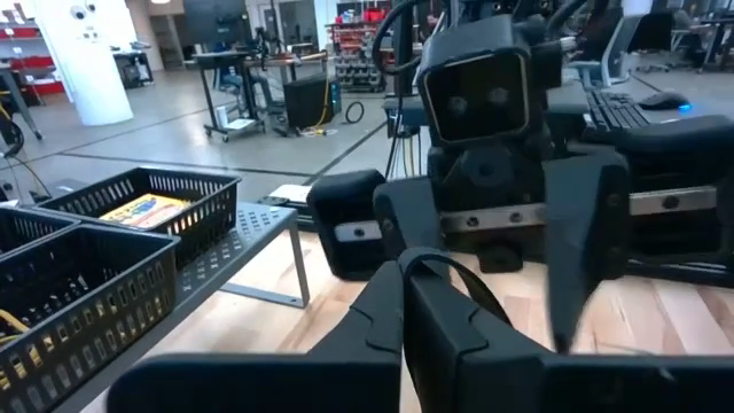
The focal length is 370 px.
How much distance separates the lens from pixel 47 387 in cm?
19.4

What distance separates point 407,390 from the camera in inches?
13.94

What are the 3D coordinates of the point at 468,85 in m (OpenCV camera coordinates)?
(0.043, -0.055, 0.163)

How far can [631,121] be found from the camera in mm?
788

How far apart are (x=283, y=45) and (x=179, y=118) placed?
72.97 inches

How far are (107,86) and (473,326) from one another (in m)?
6.17

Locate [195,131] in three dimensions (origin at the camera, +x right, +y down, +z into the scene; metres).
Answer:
(-2.232, -1.011, 4.726)

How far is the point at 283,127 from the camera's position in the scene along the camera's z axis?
4.48 meters

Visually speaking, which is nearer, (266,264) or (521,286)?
(521,286)

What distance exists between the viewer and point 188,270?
318mm

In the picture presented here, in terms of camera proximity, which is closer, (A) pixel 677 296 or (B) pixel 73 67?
(A) pixel 677 296

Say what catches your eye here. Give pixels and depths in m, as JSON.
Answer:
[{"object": "crayon box", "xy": [145, 209], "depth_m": 0.361}]

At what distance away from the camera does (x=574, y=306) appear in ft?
0.36

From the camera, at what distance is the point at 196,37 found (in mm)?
3942

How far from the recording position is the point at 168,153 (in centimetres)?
402.7

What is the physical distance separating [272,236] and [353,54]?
5.21 m

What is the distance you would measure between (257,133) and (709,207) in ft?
15.65
